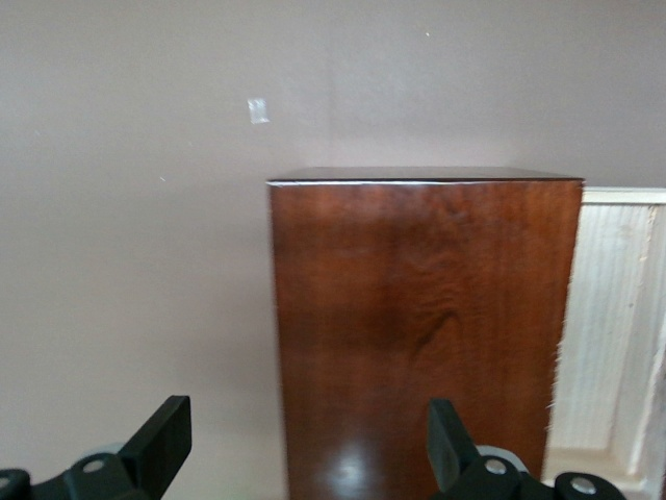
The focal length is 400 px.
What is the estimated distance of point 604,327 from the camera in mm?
450

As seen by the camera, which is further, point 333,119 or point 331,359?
point 333,119

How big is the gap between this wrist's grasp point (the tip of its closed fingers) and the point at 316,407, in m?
0.239

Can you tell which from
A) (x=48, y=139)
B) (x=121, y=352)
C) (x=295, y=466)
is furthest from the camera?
(x=121, y=352)

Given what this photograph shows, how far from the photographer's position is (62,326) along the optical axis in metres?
0.625

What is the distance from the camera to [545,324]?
34.9cm

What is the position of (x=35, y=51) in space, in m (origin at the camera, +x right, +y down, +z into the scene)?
(-0.393, -0.265, 0.524)

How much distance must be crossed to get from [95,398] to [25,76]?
48.8 cm

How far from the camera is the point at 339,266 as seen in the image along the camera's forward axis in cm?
34.9

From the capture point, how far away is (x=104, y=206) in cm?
57.0

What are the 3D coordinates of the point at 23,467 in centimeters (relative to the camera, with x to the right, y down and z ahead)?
(-54.7, 37.1, 70.2)

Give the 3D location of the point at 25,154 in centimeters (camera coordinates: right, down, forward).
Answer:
(-43.6, -14.0, 56.1)

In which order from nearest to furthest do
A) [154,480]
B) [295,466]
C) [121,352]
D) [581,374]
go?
[154,480] < [295,466] < [581,374] < [121,352]

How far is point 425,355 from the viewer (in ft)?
1.197

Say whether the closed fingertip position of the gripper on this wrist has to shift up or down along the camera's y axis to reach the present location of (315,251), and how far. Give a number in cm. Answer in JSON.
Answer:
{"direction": "up", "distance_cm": 6.5}

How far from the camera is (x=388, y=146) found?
0.521 m

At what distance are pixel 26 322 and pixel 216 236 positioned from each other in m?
0.350

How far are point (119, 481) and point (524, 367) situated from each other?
0.346m

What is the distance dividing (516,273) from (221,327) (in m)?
0.429

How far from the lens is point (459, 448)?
0.375 ft

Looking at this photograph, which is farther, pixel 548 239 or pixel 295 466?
pixel 295 466

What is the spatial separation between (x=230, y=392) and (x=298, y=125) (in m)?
0.415

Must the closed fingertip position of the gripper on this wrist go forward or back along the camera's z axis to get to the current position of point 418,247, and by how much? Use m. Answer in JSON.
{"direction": "forward", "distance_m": 0.175}

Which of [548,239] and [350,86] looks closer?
[548,239]

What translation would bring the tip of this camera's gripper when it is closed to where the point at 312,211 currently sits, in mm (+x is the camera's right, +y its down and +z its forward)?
(-9, -98, 176)

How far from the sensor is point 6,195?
1.896 ft

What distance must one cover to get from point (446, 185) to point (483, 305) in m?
0.109
